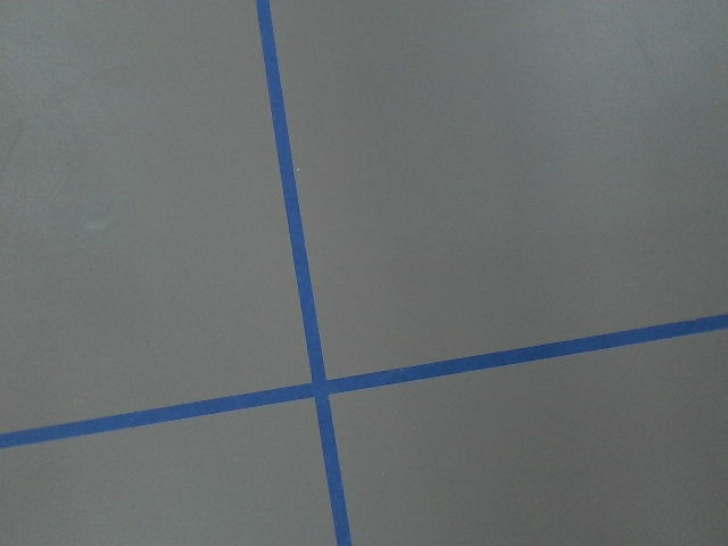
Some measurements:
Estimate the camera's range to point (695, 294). approx. 378 mm
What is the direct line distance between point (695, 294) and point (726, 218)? approx. 60 mm
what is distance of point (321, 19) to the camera approx. 404 mm
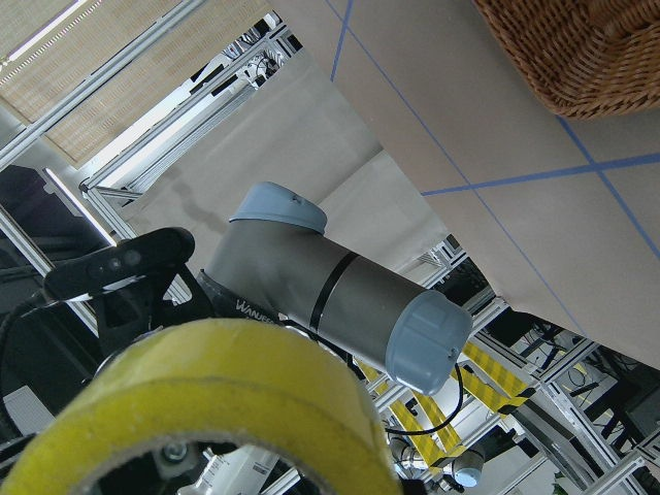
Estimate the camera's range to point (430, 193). approx. 1214 mm
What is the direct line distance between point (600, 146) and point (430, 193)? approx. 680 mm
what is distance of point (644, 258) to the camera approx. 622 mm
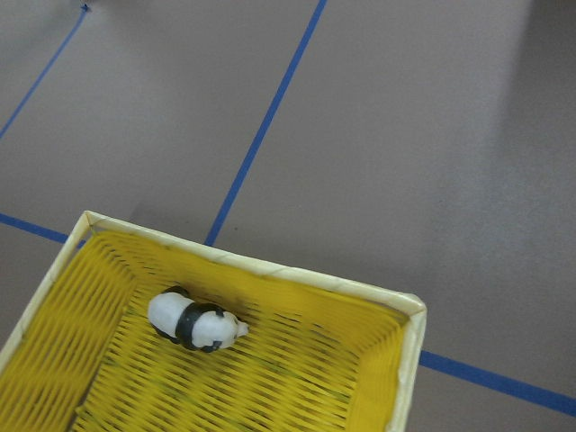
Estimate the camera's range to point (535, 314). approx. 275 mm
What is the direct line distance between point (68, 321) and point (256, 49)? approx. 345 mm
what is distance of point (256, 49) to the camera approx. 482 mm
